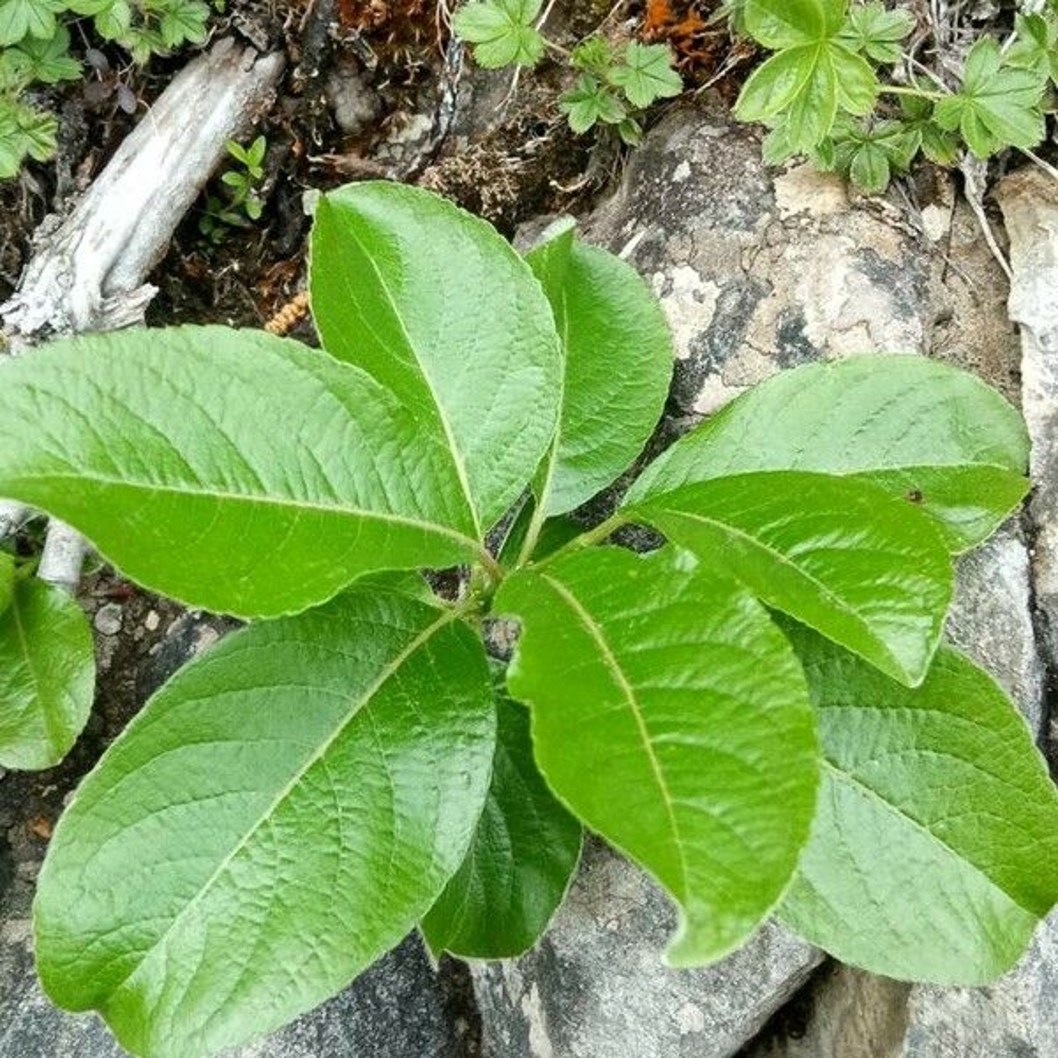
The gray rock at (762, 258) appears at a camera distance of 0.361 m.
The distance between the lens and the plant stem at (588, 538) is 0.320 m.
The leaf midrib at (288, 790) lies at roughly 0.290 m from the camera.
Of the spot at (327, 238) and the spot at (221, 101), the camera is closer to the spot at (327, 238).
